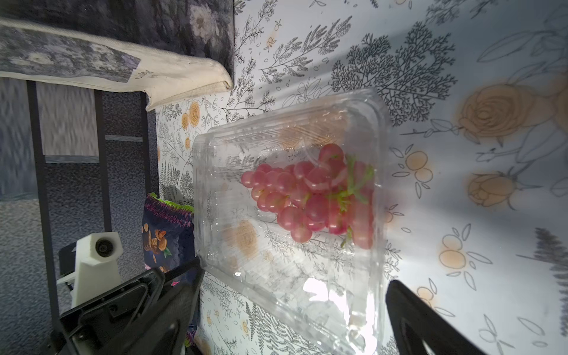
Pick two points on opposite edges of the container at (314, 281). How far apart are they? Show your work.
Physical span ≈ 22.0 cm
Opposite edges: (285, 323), (291, 106)
Span in the image = sqrt((291 - 285)^2 + (323 - 106)^2) = 217 px
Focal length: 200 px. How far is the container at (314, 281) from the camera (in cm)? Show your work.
Depth = focal length * physical span / span in the image = 200 * 22.0 / 217 = 20.3 cm
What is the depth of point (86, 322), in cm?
17.2
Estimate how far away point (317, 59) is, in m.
0.179
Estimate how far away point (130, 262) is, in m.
0.507
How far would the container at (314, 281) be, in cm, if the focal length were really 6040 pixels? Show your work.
Depth = focal length * physical span / span in the image = 6040 * 22.0 / 217 = 612.4 cm
